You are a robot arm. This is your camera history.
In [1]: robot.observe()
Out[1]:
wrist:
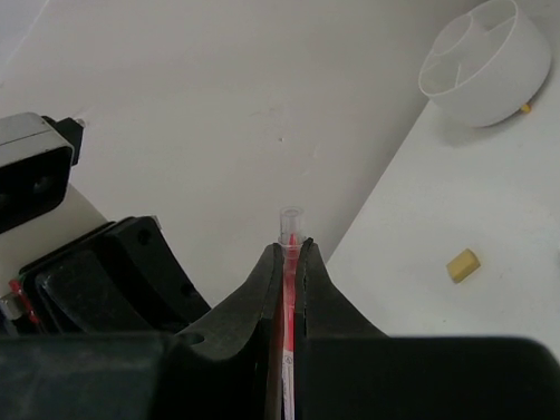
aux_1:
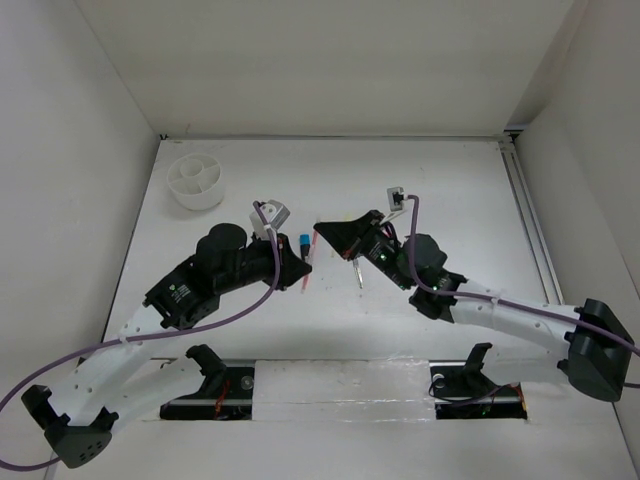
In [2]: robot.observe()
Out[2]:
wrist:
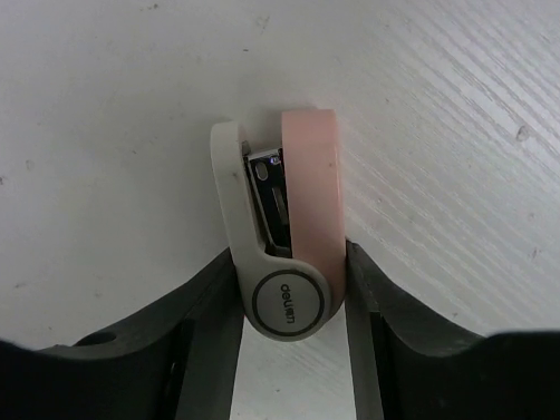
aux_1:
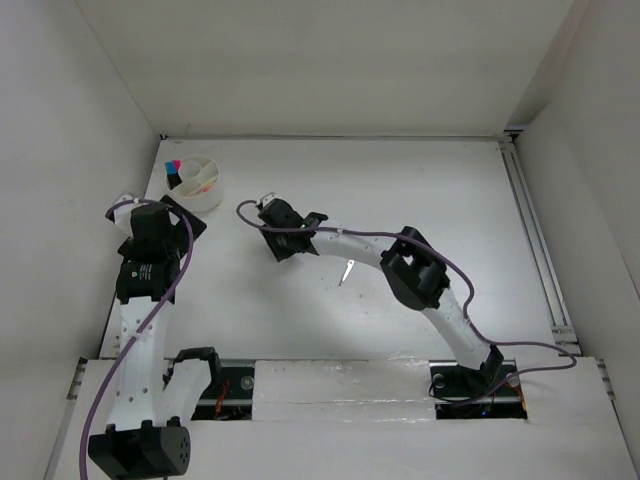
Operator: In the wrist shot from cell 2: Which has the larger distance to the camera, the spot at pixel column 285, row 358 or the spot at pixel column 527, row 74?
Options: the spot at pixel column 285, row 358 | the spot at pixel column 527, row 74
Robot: the spot at pixel column 285, row 358
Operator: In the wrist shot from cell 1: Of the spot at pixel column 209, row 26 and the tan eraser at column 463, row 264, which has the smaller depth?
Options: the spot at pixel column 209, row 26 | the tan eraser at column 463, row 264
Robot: the tan eraser at column 463, row 264
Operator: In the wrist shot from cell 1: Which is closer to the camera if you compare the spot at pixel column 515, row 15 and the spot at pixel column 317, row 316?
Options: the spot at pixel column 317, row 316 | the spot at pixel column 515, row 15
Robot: the spot at pixel column 317, row 316
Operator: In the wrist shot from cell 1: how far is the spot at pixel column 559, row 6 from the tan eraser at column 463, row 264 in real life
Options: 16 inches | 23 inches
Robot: 16 inches
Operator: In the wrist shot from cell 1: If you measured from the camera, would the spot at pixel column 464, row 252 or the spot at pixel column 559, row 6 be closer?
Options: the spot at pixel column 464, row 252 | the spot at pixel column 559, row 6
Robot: the spot at pixel column 464, row 252
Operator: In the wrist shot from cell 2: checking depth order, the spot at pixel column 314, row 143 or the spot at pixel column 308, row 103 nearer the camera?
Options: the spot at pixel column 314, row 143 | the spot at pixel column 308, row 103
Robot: the spot at pixel column 314, row 143
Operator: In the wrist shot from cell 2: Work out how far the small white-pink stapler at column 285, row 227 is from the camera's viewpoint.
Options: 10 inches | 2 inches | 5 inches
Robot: 5 inches
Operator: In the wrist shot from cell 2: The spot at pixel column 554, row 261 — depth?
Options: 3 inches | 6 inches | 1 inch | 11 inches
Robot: 6 inches
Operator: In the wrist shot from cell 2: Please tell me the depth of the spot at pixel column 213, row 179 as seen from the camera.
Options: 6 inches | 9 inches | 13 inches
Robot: 6 inches
